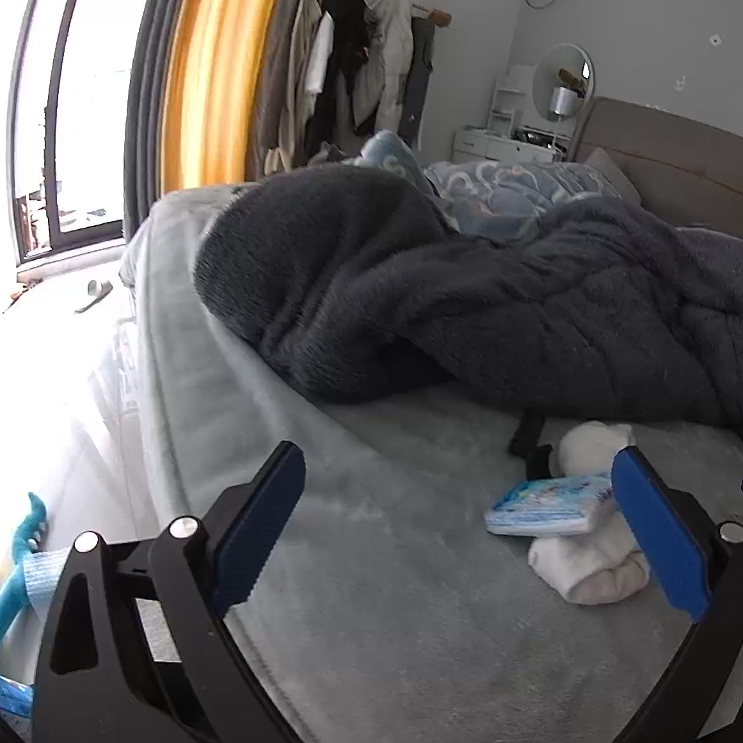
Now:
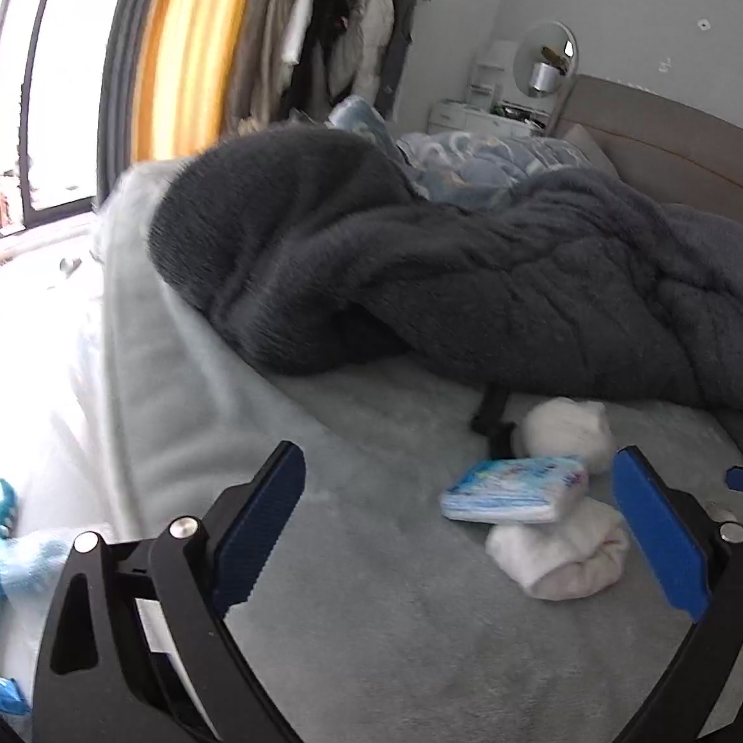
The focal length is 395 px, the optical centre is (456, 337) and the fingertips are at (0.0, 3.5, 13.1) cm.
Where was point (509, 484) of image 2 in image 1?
[548, 501]
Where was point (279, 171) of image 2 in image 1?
[322, 210]
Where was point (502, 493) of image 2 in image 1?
[542, 509]
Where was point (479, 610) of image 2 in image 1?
[520, 614]
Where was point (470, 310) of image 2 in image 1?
[508, 342]
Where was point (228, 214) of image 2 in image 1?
[276, 251]
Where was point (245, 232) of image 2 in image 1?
[294, 269]
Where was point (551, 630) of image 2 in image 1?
[585, 632]
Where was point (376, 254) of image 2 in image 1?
[422, 292]
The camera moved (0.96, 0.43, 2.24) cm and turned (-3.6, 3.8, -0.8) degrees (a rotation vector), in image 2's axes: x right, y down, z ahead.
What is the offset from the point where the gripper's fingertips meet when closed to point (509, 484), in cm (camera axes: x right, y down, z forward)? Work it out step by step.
In image 1: (548, 501)
Lens distortion: too large to triangulate
Depth ~ 19.8 cm
Right of the camera ~ 2.8 cm
Down from the camera ~ 7.8 cm
Offset = (right, down, depth) - fingertips = (2.8, 7.8, 19.8) - (0.0, 3.5, 13.1) = (2.8, 4.3, 6.7) cm
Would closing now pinch that exact spot? no
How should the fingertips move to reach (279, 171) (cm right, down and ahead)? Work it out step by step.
In image 1: (322, 210)
Lens distortion: too large to triangulate
Depth ~ 25.9 cm
Right of the camera ~ -13.4 cm
Down from the camera ~ -12.6 cm
Offset = (right, down, depth) - fingertips = (-13.4, -12.6, 25.9) - (0.0, 3.5, 13.1) = (-13.4, -16.1, 12.8) cm
Would closing now pinch that exact spot? no
